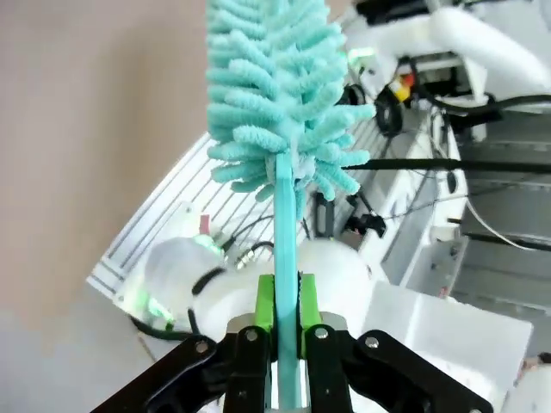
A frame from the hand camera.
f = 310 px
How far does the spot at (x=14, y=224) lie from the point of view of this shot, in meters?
approx. 0.289 m
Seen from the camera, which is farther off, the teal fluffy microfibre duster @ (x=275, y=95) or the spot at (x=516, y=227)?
the spot at (x=516, y=227)
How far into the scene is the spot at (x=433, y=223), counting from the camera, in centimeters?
approx. 107.1 cm
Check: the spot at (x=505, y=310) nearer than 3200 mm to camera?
yes
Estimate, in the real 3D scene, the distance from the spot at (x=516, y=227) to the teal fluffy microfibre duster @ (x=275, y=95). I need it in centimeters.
approx. 292.0 cm
